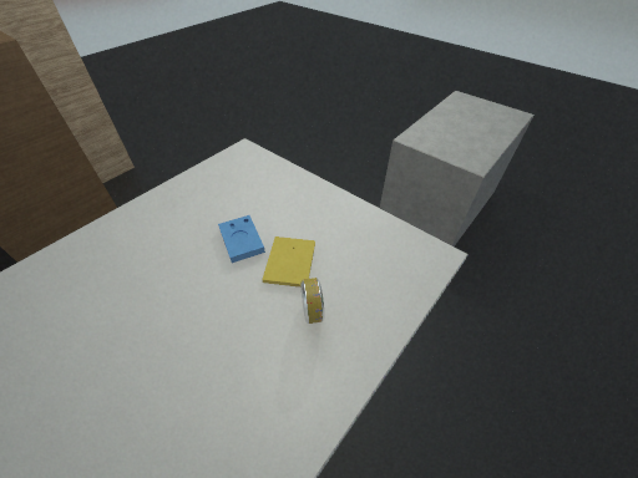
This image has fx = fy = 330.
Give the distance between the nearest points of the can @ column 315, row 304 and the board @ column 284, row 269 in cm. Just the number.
2.3
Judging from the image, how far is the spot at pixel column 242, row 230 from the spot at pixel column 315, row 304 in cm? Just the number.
29.7
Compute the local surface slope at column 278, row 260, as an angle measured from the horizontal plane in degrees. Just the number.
0
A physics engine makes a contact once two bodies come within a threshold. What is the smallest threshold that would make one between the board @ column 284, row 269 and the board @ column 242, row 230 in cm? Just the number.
1.5
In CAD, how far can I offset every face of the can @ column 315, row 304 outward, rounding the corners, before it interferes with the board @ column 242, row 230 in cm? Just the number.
14.7
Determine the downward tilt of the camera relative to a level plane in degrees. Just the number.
48
